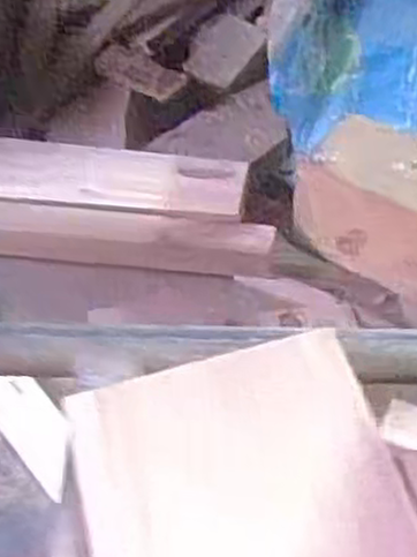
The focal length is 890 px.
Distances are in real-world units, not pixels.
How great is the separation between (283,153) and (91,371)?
2.327ft

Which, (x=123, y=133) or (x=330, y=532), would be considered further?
(x=123, y=133)

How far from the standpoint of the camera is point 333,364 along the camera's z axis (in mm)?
459

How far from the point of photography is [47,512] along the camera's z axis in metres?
0.887

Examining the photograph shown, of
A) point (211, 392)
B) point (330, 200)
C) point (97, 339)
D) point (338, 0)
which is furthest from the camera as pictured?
point (338, 0)

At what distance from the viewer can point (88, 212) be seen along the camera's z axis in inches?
42.33

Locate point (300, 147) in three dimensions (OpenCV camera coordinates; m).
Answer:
(0.120, -0.171, 1.163)

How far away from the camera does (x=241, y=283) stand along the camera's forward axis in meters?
1.080

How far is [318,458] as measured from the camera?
0.419 meters

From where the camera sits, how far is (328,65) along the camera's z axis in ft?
3.722

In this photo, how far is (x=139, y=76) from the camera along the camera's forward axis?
1.202 metres

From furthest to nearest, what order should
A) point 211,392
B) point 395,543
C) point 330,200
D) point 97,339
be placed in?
point 330,200
point 97,339
point 211,392
point 395,543

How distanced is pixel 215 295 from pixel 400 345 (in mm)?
601

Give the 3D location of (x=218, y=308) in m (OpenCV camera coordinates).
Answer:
(0.012, 0.037, 1.090)

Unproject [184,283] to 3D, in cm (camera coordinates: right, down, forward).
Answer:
(-2.8, 0.6, 109.0)

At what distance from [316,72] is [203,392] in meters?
0.770

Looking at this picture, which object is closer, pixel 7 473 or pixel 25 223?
pixel 7 473

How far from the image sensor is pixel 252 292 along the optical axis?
1.081 meters

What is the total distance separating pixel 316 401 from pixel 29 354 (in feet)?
0.561

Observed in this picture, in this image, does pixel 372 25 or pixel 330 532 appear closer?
pixel 330 532

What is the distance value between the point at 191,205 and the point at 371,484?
2.266 ft

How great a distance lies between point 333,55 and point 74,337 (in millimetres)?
732

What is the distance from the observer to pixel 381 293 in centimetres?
106.2
